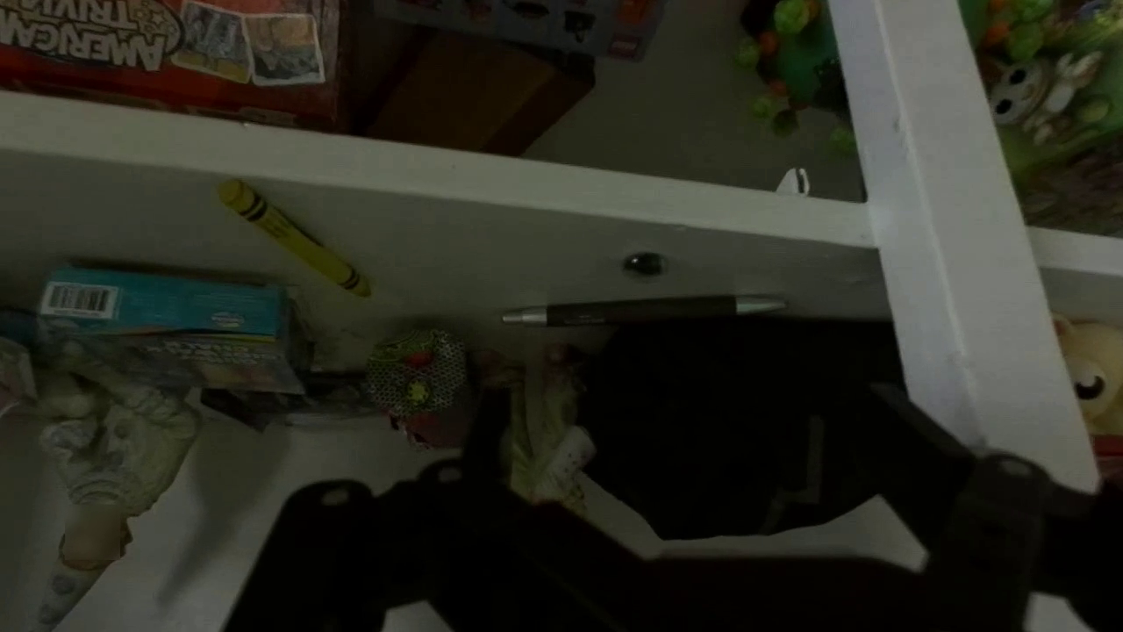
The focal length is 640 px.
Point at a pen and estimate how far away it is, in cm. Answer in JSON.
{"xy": [645, 312], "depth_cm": 30.6}
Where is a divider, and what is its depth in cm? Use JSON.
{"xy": [933, 237], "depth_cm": 23.3}
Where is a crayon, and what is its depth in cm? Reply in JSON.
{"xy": [296, 238], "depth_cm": 23.7}
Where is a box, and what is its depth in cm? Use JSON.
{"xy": [175, 303], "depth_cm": 25.7}
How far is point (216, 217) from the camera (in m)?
0.231
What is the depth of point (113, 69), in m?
0.358
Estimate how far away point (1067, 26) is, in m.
0.475
